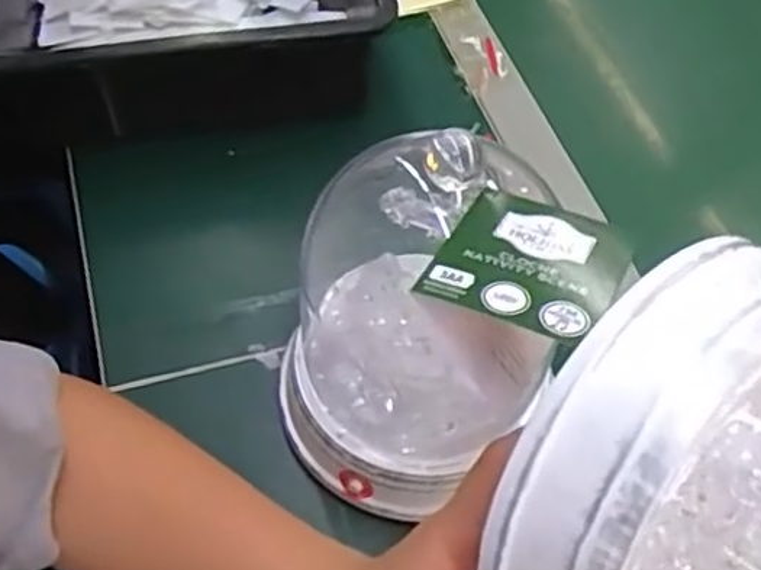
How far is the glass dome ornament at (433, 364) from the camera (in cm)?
44.5
